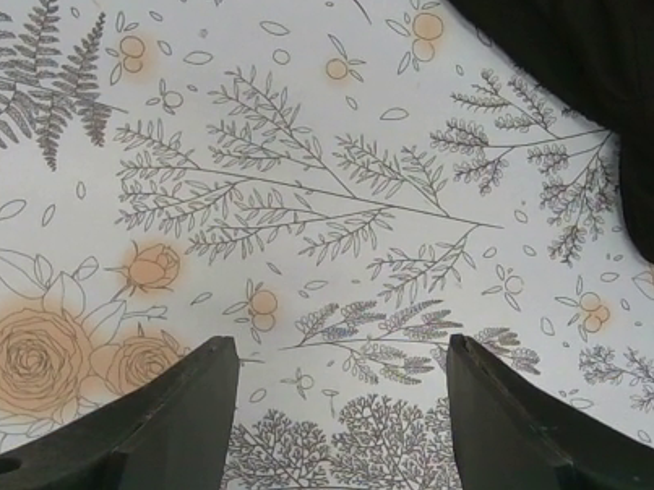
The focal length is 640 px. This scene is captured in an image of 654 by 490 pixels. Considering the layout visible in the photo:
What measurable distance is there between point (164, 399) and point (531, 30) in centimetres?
22.3

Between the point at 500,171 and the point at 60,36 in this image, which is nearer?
the point at 60,36

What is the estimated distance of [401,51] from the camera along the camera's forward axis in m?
0.260

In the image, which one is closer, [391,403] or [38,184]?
[38,184]

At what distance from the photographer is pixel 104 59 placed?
0.798 feet

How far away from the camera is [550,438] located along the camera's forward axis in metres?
0.084

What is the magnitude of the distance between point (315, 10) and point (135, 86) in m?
0.076

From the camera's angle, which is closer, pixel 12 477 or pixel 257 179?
pixel 12 477

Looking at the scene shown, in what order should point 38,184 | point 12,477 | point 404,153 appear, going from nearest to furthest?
point 12,477, point 38,184, point 404,153

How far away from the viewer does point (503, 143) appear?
10.54 inches

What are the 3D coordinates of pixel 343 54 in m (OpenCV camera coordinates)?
(0.007, -0.076, 0.257)

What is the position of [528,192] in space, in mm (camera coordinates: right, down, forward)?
(86, -22, 269)

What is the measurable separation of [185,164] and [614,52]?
17.3 cm

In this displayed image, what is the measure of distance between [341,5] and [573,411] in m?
0.203

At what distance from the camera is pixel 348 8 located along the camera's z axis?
0.842 feet

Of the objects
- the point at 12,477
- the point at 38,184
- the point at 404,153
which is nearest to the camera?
the point at 12,477

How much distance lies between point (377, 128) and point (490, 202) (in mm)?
57

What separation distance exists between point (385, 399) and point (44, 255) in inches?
5.70

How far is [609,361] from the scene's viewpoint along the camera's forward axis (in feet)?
0.908

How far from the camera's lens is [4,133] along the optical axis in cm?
23.8

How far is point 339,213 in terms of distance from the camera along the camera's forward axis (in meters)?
0.258

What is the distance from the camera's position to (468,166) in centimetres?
26.5

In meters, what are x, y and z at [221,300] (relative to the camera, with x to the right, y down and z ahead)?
(-0.041, 0.022, 0.251)
